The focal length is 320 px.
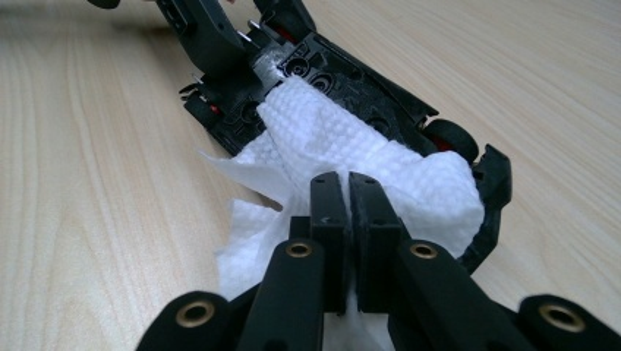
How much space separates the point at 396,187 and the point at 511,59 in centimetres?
21.5

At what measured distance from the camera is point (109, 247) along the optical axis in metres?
0.13

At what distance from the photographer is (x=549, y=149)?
0.594 feet

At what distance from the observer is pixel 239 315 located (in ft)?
0.20

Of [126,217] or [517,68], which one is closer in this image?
[126,217]

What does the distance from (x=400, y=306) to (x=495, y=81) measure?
0.696ft

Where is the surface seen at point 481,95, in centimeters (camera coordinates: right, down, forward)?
(11.4, -5.4, 20.9)

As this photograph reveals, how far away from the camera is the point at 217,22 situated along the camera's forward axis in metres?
0.12

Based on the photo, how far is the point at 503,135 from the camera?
7.34 inches

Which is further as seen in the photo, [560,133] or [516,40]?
[516,40]

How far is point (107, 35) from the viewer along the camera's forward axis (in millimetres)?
227

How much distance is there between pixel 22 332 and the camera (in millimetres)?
107

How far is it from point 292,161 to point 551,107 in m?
0.19

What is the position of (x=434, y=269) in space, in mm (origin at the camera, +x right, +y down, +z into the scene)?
(25, 18, 63)

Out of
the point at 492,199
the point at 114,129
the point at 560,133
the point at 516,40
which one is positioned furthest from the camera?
the point at 516,40

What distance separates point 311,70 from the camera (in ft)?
0.48

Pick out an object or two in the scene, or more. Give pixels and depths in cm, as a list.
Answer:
- table (88,182): 14.7 cm

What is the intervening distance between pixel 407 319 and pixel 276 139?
7.6 cm
